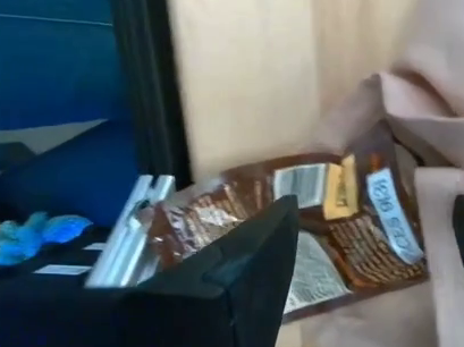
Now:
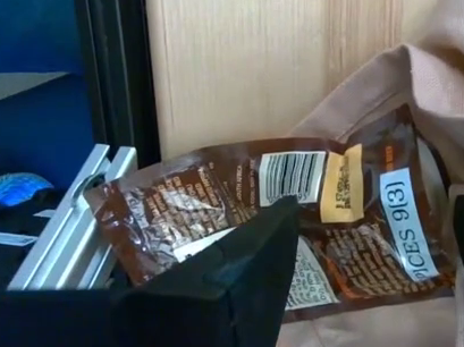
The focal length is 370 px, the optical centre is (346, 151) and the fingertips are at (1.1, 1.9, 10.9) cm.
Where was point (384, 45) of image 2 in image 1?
[363, 74]
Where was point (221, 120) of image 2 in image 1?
[241, 146]
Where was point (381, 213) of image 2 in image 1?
[371, 207]
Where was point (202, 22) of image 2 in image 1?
[220, 68]
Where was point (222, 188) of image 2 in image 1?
[245, 202]
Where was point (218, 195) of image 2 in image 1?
[242, 208]
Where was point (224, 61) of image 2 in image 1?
[240, 99]
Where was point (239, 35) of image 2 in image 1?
[251, 77]
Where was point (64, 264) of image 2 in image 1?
[122, 275]
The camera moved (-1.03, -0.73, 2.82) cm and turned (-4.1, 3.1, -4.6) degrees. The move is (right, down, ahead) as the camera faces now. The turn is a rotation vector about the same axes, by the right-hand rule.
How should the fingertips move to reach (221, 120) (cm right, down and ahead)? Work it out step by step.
In image 1: (241, 146)
Lens distortion: small
Without the rotation = (241, 146) rotated by (4.1, -3.1, 4.6) degrees = (220, 110)
Parallax in y = 110 - 120 = -10 px
Pixels from centre = 110 - 151 = -41 px
Depth = (focal length * move down - pixels from centre * move ahead) / parallax = (370 * (-0.73) - (-41) * 2.82) / (-10) = (-270.1 - (-115.62)) / (-10) = -154.48 / (-10) = 15.4 cm
Right of the camera = (x - centre x) * depth / focal length = (221 - 346) * 15.4 / 370 = -5.2 cm
Down from the camera = (y - centre y) * depth / focal length = (120 - 151) * 15.4 / 370 = -1.3 cm
From the fingertips = (right, down, depth) - fingertips = (-5.2, -1.3, 15.4) - (1.1, 1.9, 10.9) = (-6.3, -3.2, 4.5) cm
Between the fingers? no
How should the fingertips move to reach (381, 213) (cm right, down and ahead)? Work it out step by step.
In image 1: (371, 207)
Lens distortion: small
Without the rotation = (371, 207) rotated by (4.1, -3.1, 4.6) degrees = (347, 181)
Parallax in x = 347 - 381 = -34 px
Pixels from centre = 347 - 346 = 1 px
Depth = (focal length * move right - pixels from centre * move ahead) / parallax = (370 * (-1.03) - 1 * 2.82) / (-34) = (-381.1 - 2.82) / (-34) = -383.92 / (-34) = 11.3 cm
Right of the camera = (x - centre x) * depth / focal length = (381 - 346) * 11.3 / 370 = 1.1 cm
Down from the camera = (y - centre y) * depth / focal length = (213 - 151) * 11.3 / 370 = 1.9 cm
From the fingertips = (right, down, depth) - fingertips = (1.1, 1.9, 11.3) - (1.1, 1.9, 10.9) = (0.0, 0.0, 0.4) cm
Between the fingers? yes
